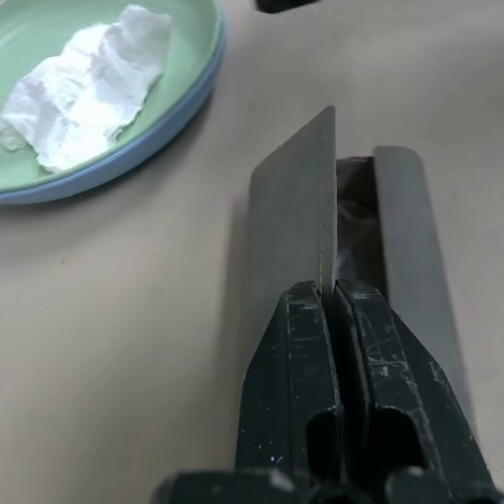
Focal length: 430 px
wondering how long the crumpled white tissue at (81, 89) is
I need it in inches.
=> 3.9
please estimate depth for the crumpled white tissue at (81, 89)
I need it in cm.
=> 22.9
